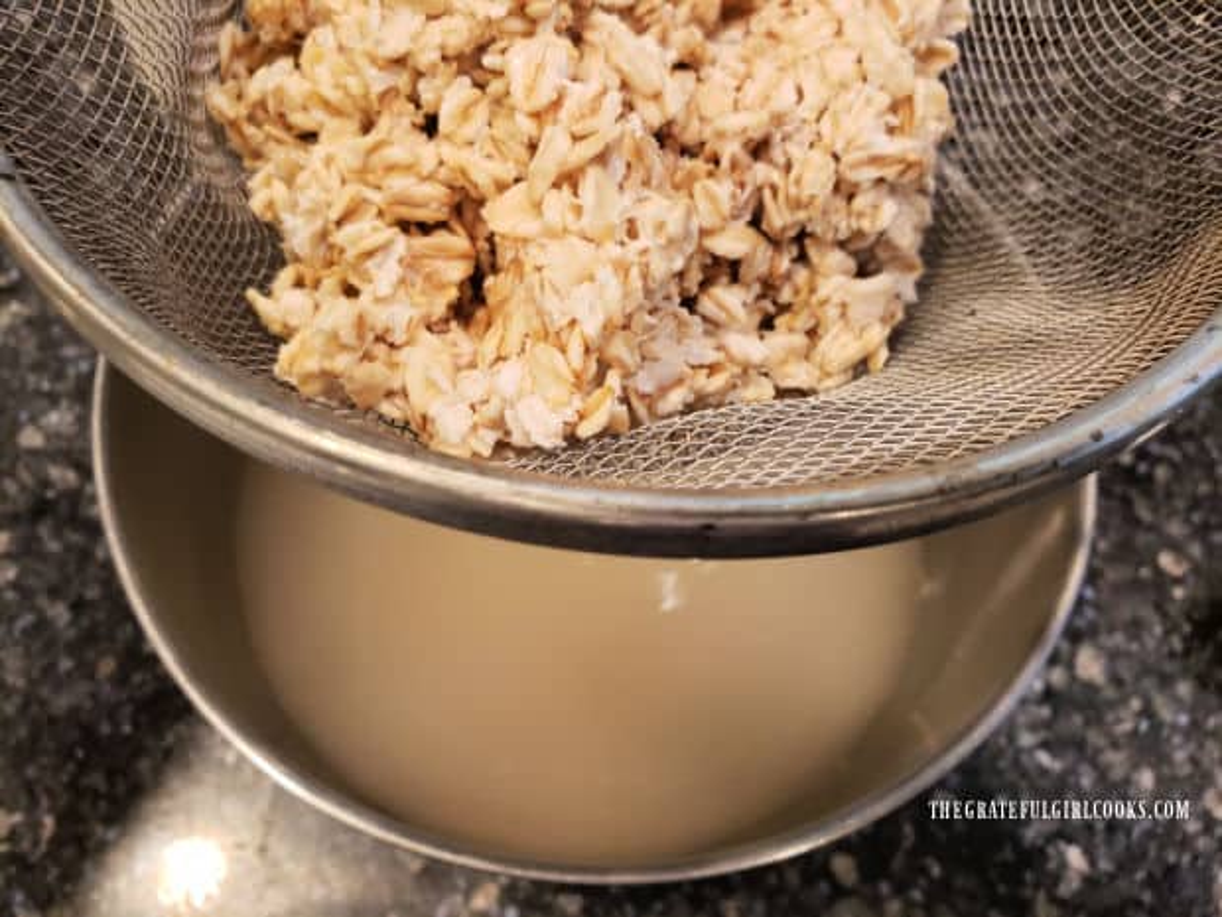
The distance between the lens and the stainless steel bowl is 34 cm.
